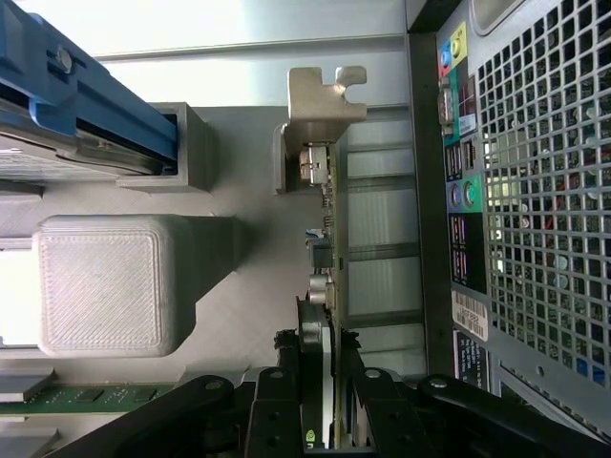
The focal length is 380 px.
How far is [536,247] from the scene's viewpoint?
13.0 centimetres

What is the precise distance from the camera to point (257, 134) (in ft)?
0.690

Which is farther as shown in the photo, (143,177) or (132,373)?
(132,373)

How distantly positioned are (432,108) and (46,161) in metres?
0.176

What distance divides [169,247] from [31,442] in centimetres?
21.6

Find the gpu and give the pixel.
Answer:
(336,219)

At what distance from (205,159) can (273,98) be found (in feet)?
0.177

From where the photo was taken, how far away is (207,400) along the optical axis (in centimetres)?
9.1

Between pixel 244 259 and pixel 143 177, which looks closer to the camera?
pixel 143 177

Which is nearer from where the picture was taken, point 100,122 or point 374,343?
point 100,122

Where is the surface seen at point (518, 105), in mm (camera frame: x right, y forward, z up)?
(78, 135, 46)

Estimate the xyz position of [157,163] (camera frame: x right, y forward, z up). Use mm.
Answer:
(-64, 163, 31)

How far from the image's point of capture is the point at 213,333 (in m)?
0.215

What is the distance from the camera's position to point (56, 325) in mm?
72

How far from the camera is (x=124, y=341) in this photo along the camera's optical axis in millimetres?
72

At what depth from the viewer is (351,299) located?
220mm

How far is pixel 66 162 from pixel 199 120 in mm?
72

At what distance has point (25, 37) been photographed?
0.240 feet
